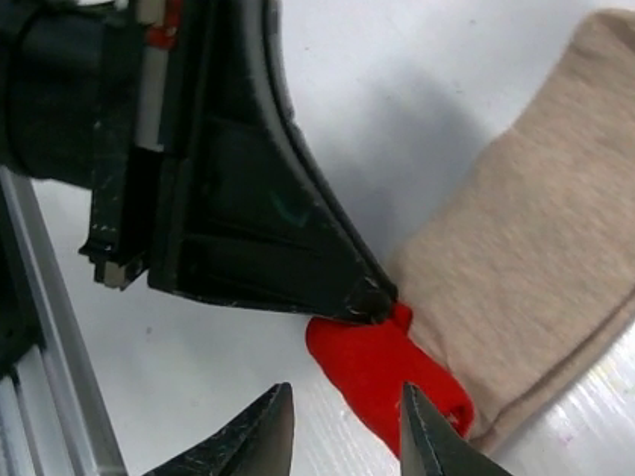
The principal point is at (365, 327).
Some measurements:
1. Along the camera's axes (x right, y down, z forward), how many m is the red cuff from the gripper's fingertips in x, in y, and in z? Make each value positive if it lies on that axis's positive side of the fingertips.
(0.007, -0.006, 0.067)
